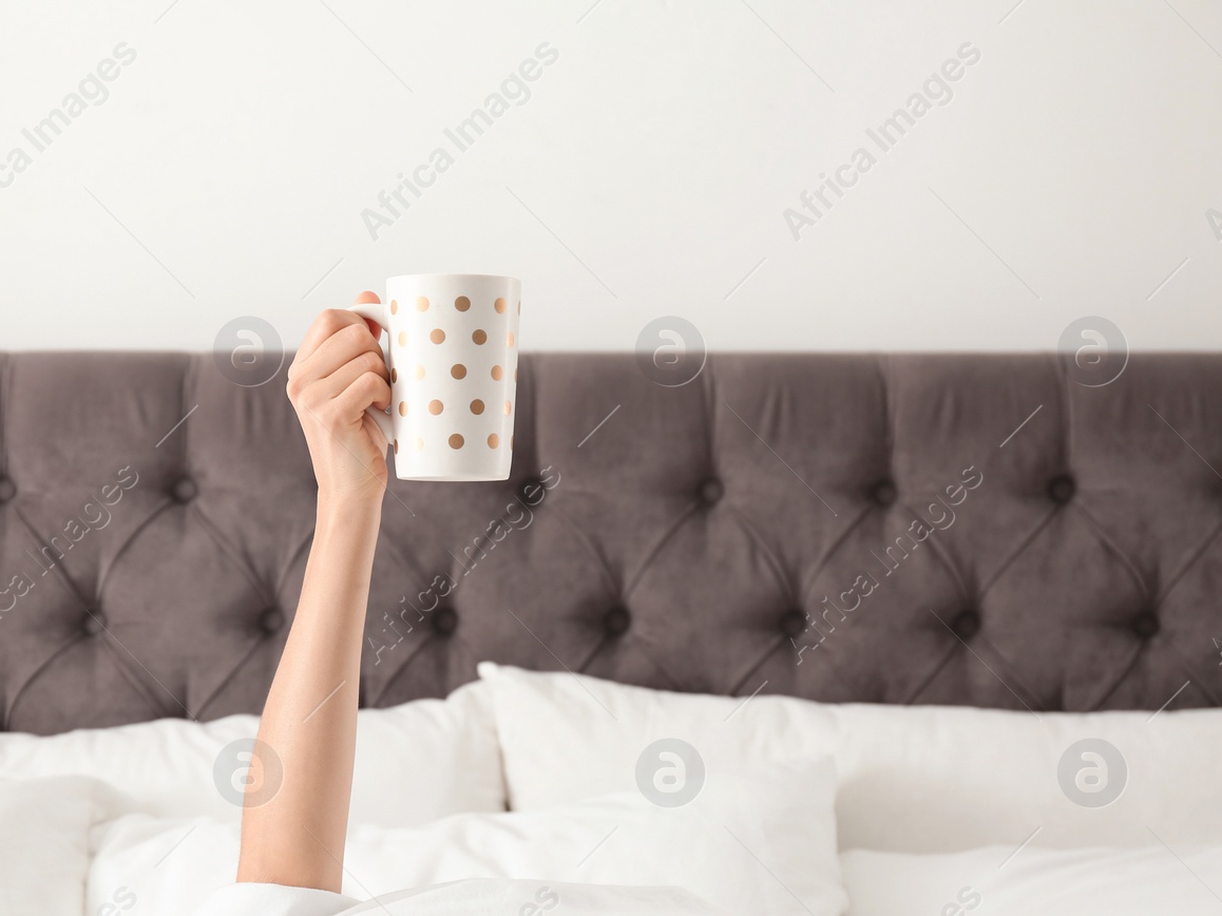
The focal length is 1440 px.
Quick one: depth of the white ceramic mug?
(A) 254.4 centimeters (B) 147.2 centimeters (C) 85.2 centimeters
C
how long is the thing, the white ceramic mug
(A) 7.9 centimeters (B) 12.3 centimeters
B
